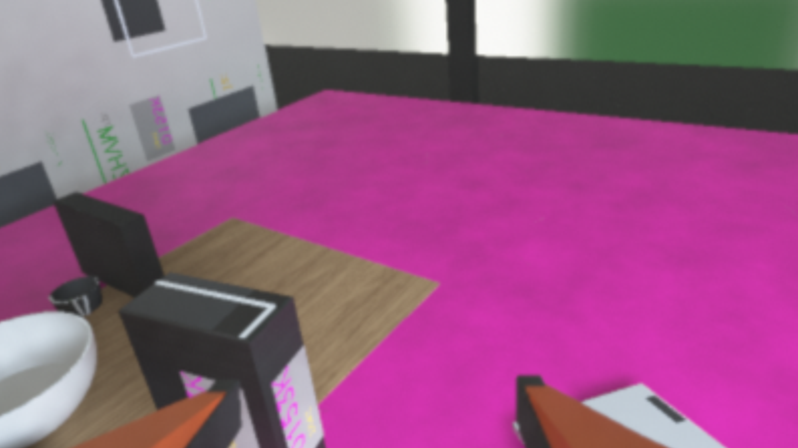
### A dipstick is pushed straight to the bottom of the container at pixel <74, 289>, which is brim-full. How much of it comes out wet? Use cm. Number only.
1.4

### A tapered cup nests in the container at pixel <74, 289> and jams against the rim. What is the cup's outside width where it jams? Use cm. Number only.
3.3

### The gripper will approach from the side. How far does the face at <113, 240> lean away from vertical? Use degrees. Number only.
1

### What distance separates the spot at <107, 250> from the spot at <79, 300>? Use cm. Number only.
4.2

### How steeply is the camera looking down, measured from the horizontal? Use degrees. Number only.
29

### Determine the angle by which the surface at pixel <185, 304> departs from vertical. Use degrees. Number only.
90

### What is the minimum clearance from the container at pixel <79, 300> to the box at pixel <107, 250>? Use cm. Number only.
1.0

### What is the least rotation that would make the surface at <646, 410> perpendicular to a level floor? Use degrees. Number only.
76

